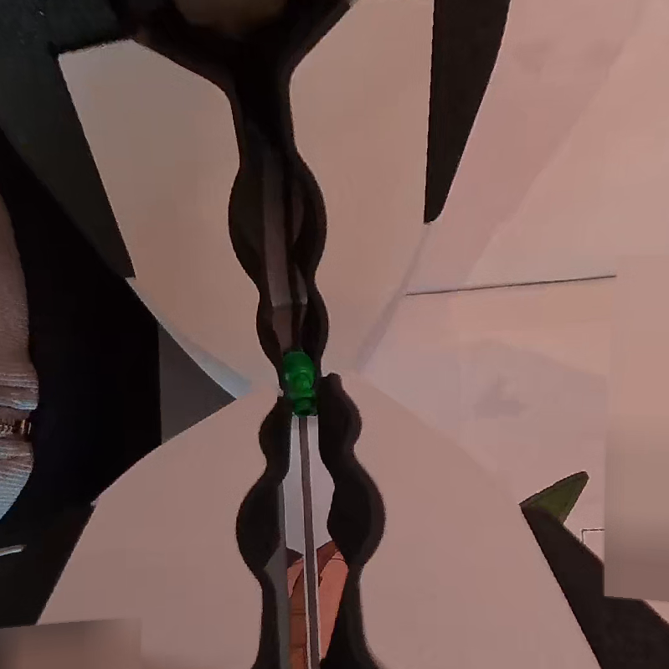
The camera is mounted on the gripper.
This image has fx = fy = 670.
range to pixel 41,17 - 116 millimeters
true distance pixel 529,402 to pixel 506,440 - 11 millimeters
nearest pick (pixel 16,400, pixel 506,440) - Pixel 506,440
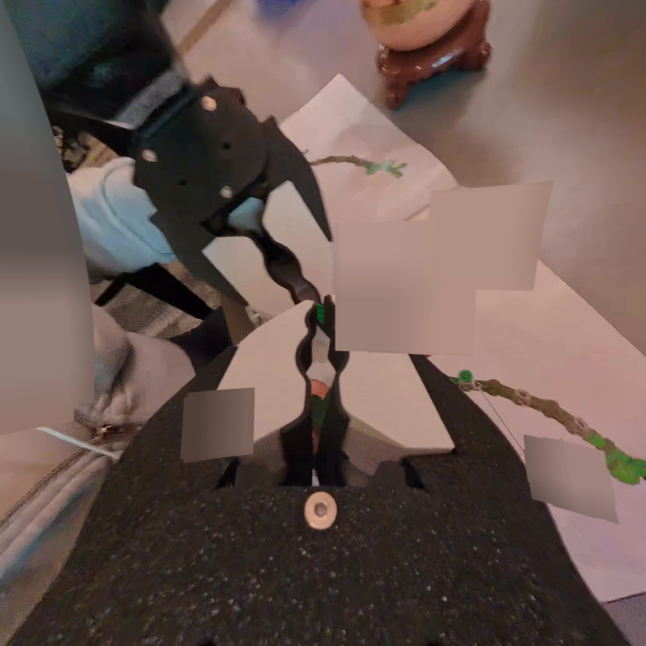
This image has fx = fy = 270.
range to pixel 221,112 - 138 millimeters
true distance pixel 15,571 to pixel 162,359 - 175 millimeters
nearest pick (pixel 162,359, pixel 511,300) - Pixel 511,300
